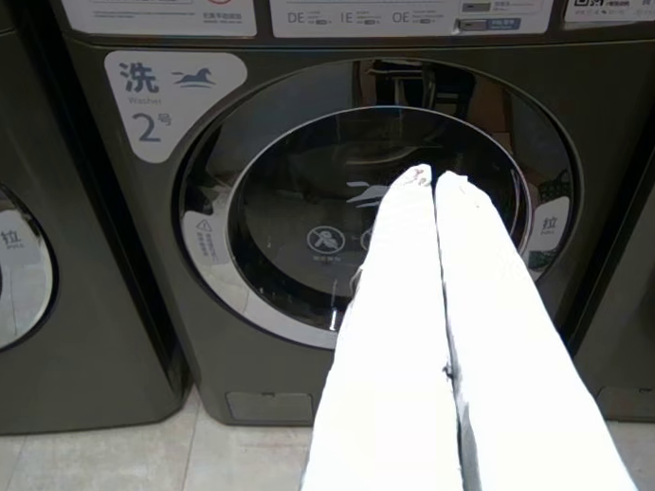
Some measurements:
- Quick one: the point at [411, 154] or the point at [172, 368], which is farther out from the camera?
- the point at [172, 368]
